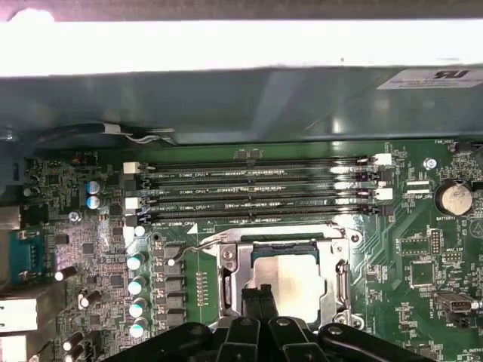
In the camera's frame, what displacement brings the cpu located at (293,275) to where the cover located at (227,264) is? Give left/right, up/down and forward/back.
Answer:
left by 41 mm / up by 6 mm / forward by 3 mm
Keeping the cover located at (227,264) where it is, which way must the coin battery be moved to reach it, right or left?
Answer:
left
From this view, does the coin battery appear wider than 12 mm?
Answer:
yes
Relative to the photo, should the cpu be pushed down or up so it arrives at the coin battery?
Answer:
up
